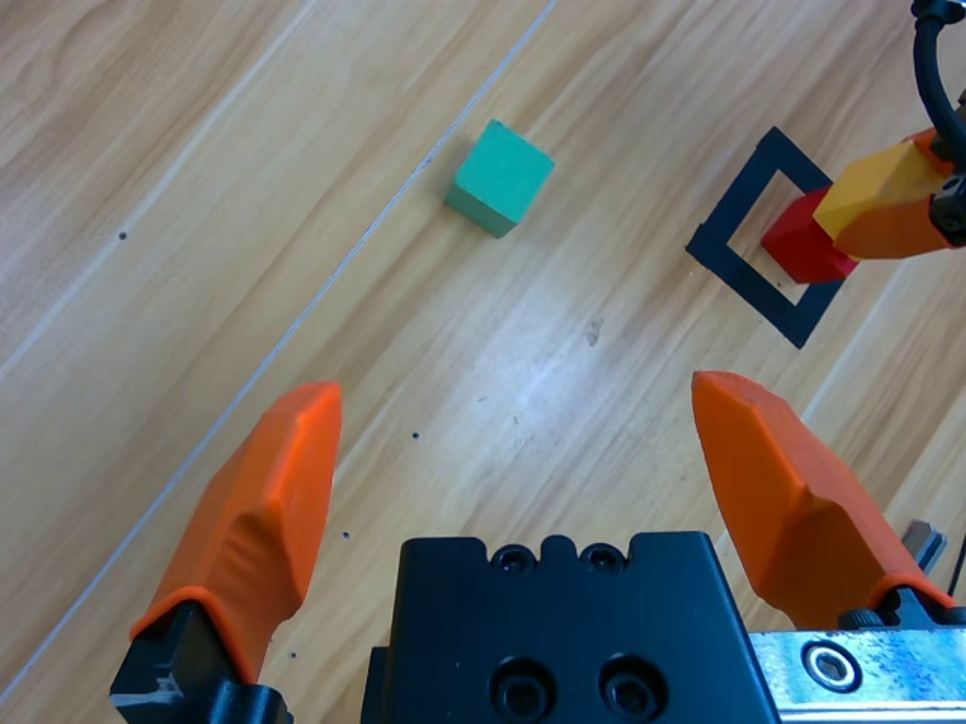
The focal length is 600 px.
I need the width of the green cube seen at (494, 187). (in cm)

Just about 3.9cm.

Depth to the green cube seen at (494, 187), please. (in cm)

Somewhere near 30.3cm.

